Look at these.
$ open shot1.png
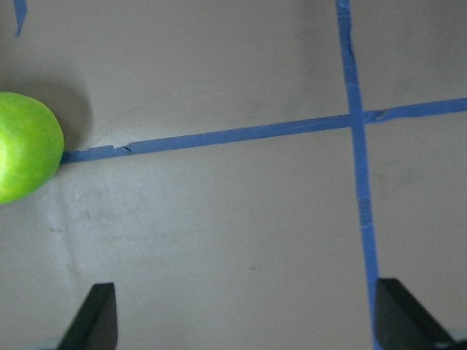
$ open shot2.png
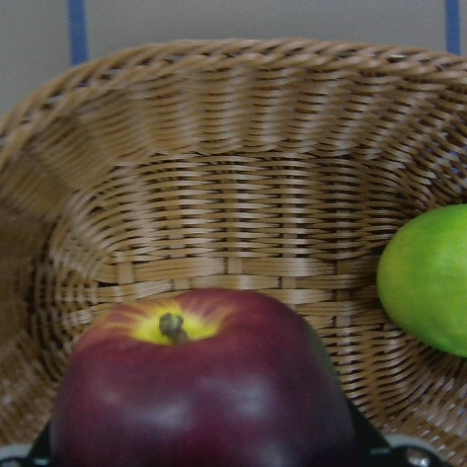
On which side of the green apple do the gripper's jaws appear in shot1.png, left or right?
right

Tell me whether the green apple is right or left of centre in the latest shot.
right

